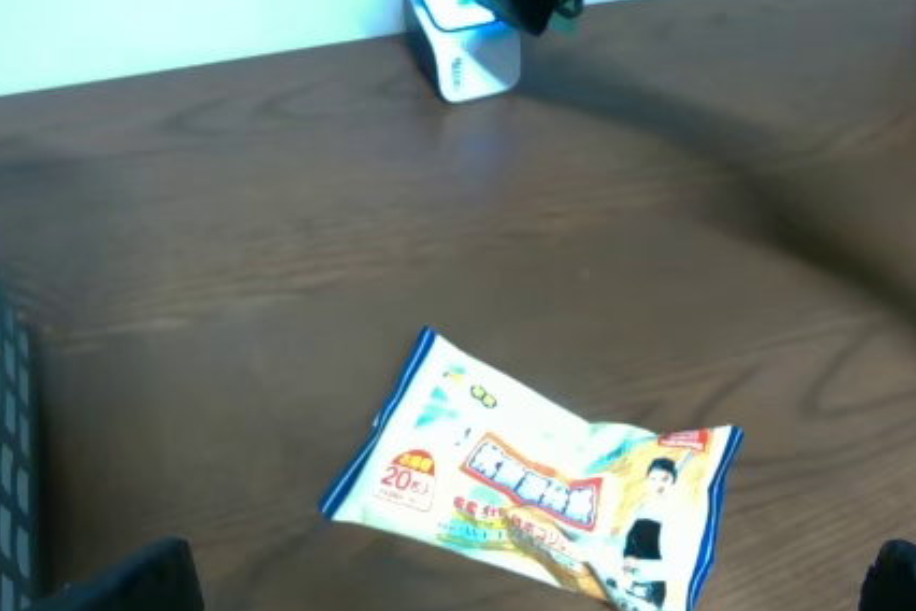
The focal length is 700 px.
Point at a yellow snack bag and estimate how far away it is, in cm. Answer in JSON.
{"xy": [570, 500], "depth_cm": 41.4}
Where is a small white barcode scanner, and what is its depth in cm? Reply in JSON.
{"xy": [465, 44], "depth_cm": 64.4}
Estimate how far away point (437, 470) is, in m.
0.43
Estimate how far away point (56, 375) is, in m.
0.46
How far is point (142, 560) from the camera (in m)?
0.09
